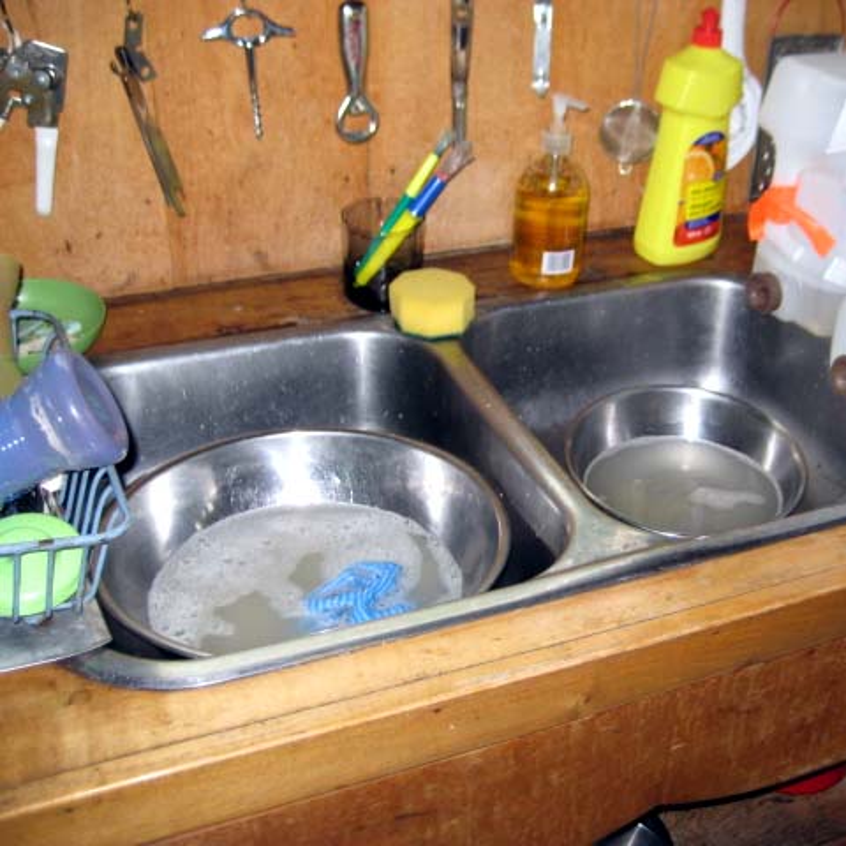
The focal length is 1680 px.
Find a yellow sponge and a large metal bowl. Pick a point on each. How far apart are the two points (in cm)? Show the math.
Yellow sponge: pixel (432, 302), depth ~ 161.3 cm
Large metal bowl: pixel (300, 485), depth ~ 160.4 cm
Offset across the image ~ 21.6 cm
Depth offset = 161.3 - 160.4 = 0.9 cm
Distance = sqrt(offset across the image**2 + depth offset**2) = sqrt(21.6**2 + 0.9**2) = 21.6 cm
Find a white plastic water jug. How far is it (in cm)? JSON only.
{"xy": [831, 136], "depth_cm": 166.8}
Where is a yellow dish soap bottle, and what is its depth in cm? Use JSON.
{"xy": [550, 210], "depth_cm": 171.7}
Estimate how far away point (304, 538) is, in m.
1.55
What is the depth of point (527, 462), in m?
1.48
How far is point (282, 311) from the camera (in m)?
1.66
